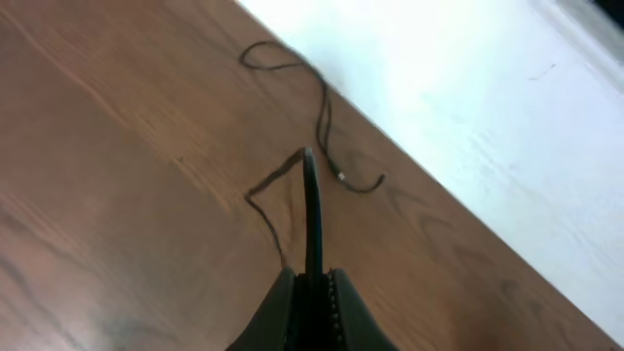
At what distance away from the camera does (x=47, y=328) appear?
15.55 inches

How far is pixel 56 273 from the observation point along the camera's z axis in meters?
0.41

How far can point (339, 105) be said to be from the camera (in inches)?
26.66

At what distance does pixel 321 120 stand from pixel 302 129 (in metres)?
0.05

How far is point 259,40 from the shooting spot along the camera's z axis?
2.157 feet

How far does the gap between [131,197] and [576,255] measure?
2.724ft

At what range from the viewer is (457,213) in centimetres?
70.0

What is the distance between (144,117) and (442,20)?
1.614ft

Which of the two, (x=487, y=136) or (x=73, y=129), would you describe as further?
(x=487, y=136)

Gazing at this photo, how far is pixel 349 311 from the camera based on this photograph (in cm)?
6.8

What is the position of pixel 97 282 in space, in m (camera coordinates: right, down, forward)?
(-0.295, 0.146, 0.428)

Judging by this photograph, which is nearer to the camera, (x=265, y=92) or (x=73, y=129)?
(x=73, y=129)

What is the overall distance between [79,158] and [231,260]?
0.27 metres

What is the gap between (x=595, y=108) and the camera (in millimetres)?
431

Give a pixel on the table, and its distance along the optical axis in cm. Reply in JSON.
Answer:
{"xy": [116, 146], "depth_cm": 49.1}

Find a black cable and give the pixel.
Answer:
(326, 105)

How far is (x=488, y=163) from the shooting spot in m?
0.59

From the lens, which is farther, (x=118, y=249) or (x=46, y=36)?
(x=46, y=36)

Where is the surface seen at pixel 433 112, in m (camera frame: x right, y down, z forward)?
(0.221, -0.117, 0.588)
